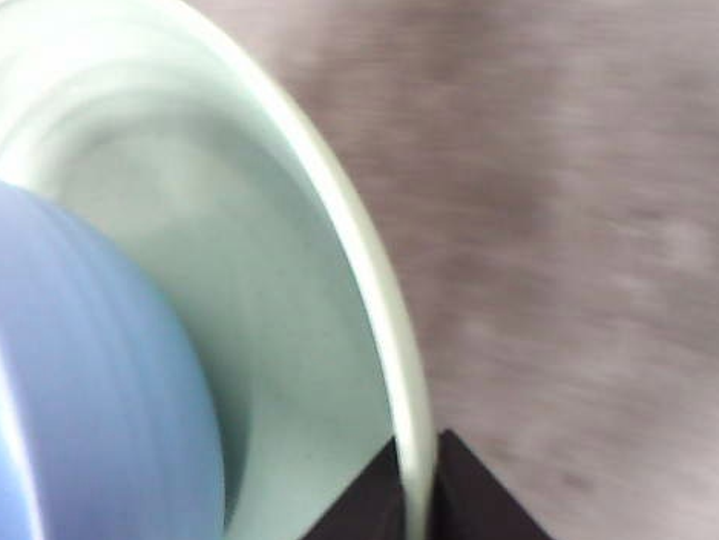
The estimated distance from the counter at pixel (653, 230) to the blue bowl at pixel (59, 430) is 15.7 centimeters.
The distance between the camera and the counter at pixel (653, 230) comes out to 19.0 centimeters.
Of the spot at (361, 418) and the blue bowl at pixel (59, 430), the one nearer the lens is the blue bowl at pixel (59, 430).
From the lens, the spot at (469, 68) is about 23.3 centimeters away.
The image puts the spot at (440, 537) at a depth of 10.8 centimeters.
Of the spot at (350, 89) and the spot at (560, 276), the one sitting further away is the spot at (350, 89).
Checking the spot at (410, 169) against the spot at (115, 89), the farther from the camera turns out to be the spot at (410, 169).
